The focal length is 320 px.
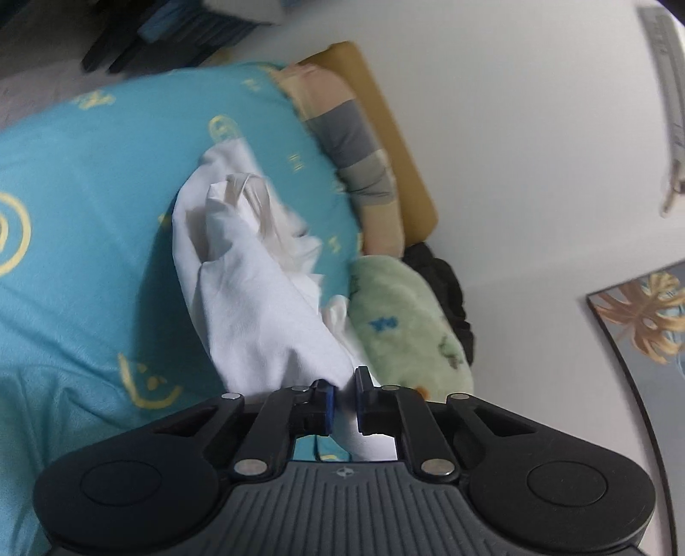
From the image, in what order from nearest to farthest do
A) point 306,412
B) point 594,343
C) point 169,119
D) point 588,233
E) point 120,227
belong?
1. point 306,412
2. point 120,227
3. point 169,119
4. point 594,343
5. point 588,233

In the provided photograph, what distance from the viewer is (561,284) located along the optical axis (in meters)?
1.182

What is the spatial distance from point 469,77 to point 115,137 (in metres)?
1.164

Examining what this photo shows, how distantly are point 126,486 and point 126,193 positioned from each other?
0.953 feet

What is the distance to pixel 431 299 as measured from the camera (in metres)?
0.674

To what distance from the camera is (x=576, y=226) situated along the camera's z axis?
3.839 ft

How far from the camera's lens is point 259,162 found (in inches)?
18.69

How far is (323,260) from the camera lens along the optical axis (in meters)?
0.612

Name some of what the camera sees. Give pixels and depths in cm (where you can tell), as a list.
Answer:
- white garment (256, 299)
- teal bed sheet (86, 213): 19.6 cm
- green plush blanket (407, 316): 60.6 cm
- wooden headboard (397, 141): 103.7 cm
- striped pillow (359, 149): 76.6 cm

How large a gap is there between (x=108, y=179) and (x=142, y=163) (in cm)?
5.2

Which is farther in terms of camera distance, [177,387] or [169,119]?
[169,119]

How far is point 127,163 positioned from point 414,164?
106.3 centimetres

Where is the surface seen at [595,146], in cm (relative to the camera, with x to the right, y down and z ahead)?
(105.7, -65.3, 92.6)

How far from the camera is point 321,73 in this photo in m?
0.668

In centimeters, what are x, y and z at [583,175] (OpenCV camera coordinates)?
(102.6, -53.8, 101.9)

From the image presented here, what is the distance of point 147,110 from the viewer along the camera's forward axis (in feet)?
0.896

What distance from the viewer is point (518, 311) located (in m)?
1.205

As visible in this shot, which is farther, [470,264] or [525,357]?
[470,264]
